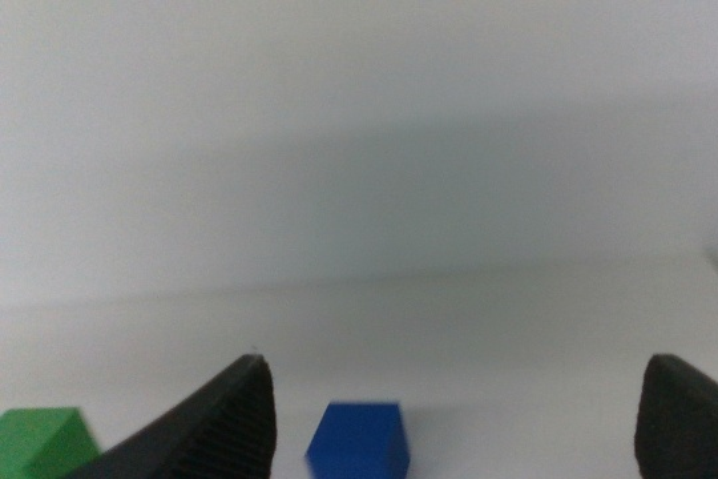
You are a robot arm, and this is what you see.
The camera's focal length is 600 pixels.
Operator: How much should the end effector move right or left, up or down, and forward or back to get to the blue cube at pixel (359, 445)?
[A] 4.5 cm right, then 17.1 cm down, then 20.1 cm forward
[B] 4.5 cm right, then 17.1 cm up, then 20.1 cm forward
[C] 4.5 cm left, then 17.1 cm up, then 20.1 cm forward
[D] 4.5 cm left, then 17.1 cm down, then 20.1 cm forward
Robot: [D]
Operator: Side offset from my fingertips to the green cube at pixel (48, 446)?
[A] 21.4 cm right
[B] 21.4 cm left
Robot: [B]
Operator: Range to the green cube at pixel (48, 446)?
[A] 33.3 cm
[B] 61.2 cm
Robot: [A]
